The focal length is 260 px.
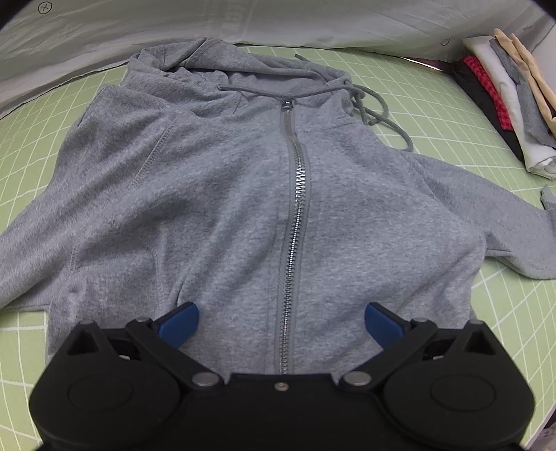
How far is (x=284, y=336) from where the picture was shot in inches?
5.83

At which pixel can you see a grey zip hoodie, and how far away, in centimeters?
(243, 194), 15.1 centimeters

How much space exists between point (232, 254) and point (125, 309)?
0.076m

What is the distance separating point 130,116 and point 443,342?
0.256 m

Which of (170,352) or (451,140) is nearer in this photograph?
(170,352)

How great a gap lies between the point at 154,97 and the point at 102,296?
0.179m

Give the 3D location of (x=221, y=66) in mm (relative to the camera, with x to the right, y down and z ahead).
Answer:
(-75, -210, 255)

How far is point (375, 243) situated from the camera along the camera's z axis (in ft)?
0.542

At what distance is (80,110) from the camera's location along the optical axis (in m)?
0.225

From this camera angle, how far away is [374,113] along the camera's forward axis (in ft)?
0.894

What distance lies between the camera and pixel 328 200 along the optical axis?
156mm

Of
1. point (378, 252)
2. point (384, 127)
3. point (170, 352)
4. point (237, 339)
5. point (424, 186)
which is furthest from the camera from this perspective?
point (384, 127)

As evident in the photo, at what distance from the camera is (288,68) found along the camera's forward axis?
28.4cm

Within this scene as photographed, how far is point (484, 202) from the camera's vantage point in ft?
0.791

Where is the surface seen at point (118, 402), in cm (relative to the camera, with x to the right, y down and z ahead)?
(-3.7, 3.6, 4.0)

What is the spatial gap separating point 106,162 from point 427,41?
0.582 meters

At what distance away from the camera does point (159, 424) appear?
1.48 inches

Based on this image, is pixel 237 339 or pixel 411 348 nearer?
pixel 411 348

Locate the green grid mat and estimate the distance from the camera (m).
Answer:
(452, 115), 0.337 m
